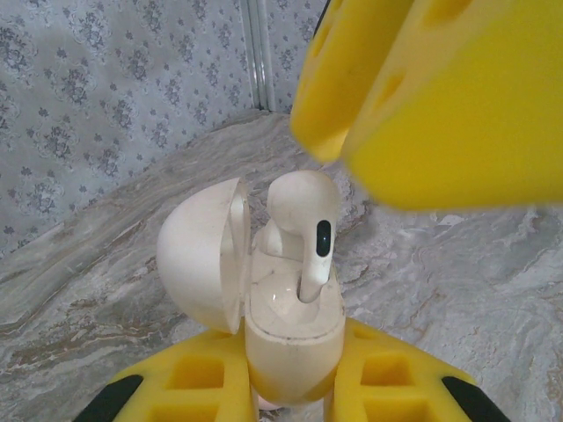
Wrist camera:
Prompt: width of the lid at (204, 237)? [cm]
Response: 1.8 cm

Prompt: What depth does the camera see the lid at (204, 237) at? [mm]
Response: 64 mm

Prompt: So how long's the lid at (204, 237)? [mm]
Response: 30 mm

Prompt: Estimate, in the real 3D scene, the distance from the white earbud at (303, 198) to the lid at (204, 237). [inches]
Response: 0.9 in

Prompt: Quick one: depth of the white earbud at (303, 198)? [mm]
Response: 74 mm

